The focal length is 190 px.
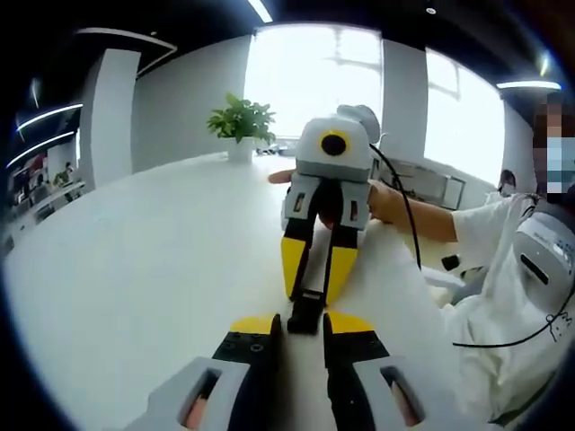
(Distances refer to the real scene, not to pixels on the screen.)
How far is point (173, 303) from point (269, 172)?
527 millimetres

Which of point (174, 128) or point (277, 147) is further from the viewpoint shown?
point (174, 128)

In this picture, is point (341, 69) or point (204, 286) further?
point (341, 69)

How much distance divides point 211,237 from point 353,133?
0.193 metres

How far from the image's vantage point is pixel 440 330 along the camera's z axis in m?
0.097

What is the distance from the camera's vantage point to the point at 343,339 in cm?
7.3

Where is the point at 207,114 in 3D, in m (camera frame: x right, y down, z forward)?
(-1.166, -1.468, 2.009)

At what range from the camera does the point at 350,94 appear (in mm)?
1730

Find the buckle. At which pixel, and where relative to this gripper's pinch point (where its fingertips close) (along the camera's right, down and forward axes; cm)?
(305,310), offset (0.9, 0.7, -0.5)

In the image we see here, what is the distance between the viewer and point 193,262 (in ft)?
0.552

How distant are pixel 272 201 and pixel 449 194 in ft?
8.104

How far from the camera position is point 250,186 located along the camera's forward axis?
1.412ft

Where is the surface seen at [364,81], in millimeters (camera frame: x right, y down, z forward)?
(787, -1664, 1623)

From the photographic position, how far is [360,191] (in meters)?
0.183

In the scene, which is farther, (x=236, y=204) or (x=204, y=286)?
(x=236, y=204)

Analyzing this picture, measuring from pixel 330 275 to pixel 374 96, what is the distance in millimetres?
2331

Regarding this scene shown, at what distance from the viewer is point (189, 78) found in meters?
1.787

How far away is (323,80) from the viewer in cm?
171.4
